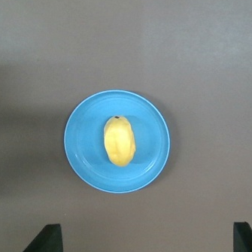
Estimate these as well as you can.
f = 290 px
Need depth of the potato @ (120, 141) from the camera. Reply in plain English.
It's 50.3 centimetres away.
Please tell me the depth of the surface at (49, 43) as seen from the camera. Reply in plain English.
I'd say 55.6 centimetres.
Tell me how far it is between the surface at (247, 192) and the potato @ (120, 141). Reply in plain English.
I'd say 27.5 centimetres.
